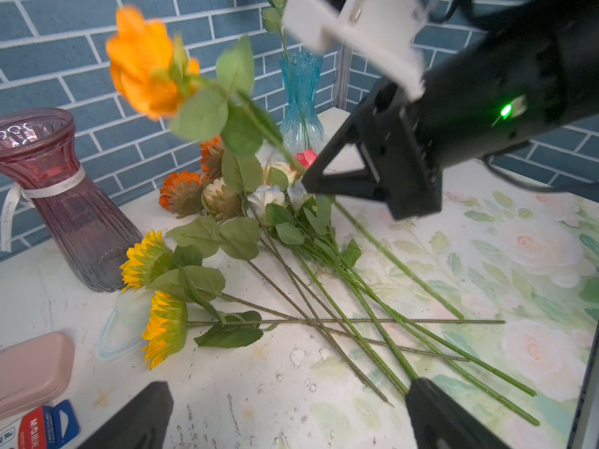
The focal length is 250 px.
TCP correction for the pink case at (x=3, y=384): 31.0 centimetres to the left, 16.4 centimetres down.
